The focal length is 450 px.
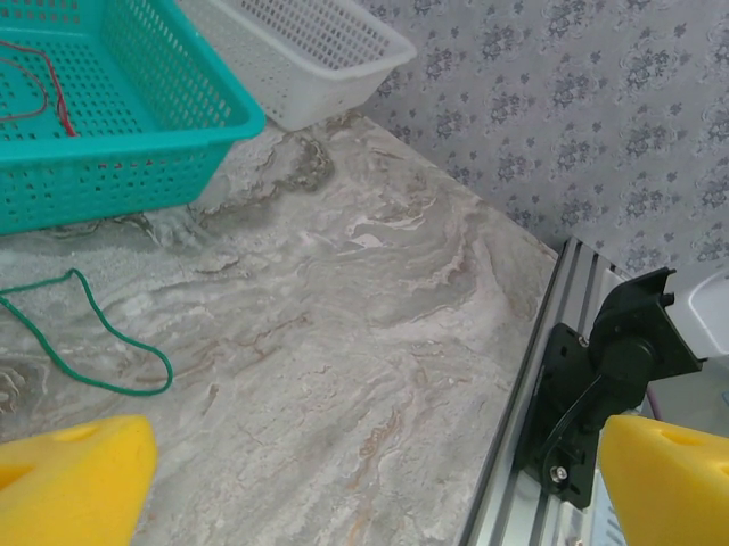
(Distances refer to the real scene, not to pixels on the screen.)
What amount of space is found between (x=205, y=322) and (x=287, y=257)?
0.10 m

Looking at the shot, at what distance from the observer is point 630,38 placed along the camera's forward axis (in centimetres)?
52.7

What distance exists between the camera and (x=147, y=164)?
1.057 feet

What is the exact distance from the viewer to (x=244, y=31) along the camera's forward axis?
0.46 metres

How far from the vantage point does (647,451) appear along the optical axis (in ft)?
0.26

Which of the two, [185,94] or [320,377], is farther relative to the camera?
[185,94]

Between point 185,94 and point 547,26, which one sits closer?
point 185,94

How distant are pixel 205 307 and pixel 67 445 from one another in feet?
0.94

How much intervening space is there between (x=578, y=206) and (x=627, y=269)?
0.401 ft

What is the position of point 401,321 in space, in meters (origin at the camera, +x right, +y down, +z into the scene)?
(0.030, 0.045, 0.426)

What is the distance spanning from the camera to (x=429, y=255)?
1.662 feet

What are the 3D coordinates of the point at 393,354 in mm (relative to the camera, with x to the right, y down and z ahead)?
(21, 71, 396)

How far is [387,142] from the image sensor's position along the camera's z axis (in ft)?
2.08

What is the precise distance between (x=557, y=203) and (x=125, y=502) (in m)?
0.68

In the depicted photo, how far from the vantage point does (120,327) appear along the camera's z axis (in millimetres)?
315

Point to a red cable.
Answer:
(43, 91)

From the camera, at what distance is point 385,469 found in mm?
325
